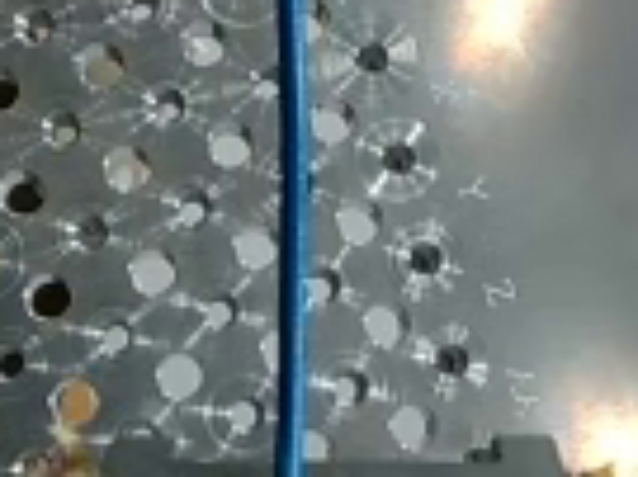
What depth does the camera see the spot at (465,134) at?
Roughly 0.274 meters
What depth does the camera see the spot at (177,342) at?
Roughly 0.262 meters
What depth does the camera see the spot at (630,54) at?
Roughly 0.280 meters
